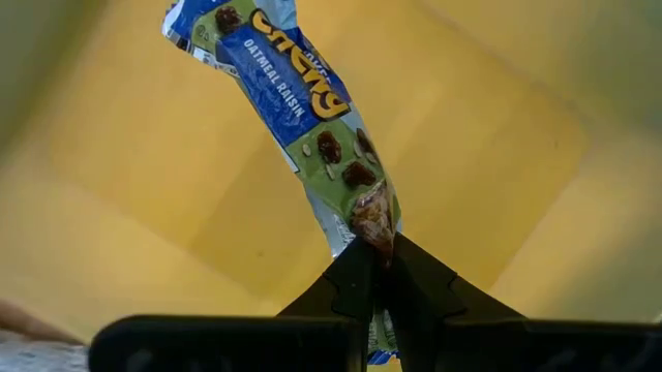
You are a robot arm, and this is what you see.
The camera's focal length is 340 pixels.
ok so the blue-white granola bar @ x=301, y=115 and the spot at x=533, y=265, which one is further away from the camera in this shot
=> The spot at x=533, y=265.
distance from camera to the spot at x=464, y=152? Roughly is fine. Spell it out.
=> Seventeen centimetres.
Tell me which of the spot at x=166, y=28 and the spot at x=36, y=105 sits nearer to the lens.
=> The spot at x=166, y=28.
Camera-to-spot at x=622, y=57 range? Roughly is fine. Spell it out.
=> Sixteen centimetres.
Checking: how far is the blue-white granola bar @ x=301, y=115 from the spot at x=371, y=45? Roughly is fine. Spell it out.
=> Nine centimetres.
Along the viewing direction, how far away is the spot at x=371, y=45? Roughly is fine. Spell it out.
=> Sixteen centimetres.
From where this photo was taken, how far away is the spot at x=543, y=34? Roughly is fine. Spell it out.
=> Sixteen centimetres.
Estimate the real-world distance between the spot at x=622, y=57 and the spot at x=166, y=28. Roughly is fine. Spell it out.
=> Twenty centimetres.
